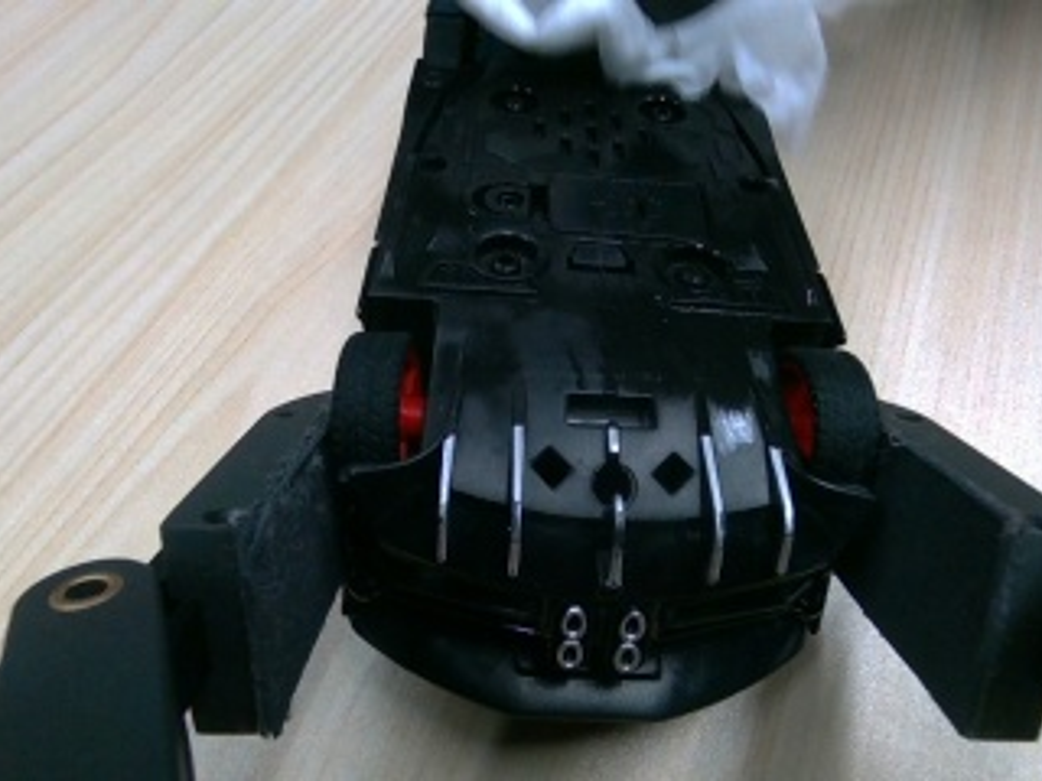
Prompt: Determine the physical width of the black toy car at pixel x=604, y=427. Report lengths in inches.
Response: About 2.3 in.

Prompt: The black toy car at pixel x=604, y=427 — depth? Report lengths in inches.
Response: Close to 2.9 in.

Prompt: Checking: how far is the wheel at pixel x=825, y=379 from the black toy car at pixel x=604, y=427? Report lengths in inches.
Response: Roughly 1.1 in in a straight line.

